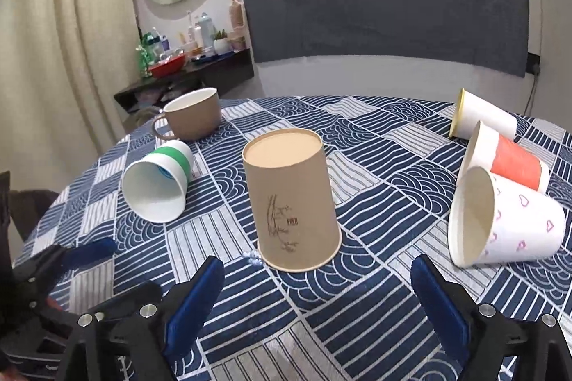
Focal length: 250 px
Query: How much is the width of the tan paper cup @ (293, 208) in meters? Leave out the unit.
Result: 0.053
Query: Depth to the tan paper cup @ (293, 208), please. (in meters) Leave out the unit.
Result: 0.150
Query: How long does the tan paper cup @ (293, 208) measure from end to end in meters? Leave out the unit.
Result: 0.103
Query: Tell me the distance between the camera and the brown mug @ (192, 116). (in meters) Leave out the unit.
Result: 0.354
